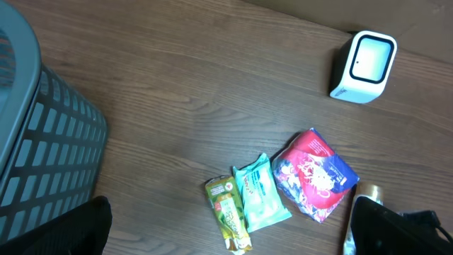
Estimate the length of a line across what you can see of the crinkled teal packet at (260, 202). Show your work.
Actual span ≈ 11.7 cm
Opposite edges: (246, 166), (270, 225)
Span in the image = sqrt((270 - 246)^2 + (225 - 166)^2) = 64 px
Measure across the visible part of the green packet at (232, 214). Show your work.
Actual span ≈ 4.8 cm
Opposite edges: (217, 220), (242, 211)
Span in the image = sqrt((242 - 217)^2 + (220 - 211)^2) = 27 px
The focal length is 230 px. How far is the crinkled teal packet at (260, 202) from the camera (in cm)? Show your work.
Distance from the camera = focal length * actual span / span in the image = 230 * 11.7 / 64 = 42.0 cm
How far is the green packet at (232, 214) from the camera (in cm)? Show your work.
Distance from the camera = focal length * actual span / span in the image = 230 * 4.8 / 27 = 40.9 cm
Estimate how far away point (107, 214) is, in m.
0.093
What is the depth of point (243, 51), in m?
0.506
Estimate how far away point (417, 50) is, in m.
0.531
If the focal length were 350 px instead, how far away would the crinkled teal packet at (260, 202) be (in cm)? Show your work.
Distance from the camera = focal length * actual span / span in the image = 350 * 11.7 / 64 = 64.0 cm
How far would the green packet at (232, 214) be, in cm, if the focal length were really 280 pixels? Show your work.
Distance from the camera = focal length * actual span / span in the image = 280 * 4.8 / 27 = 49.8 cm
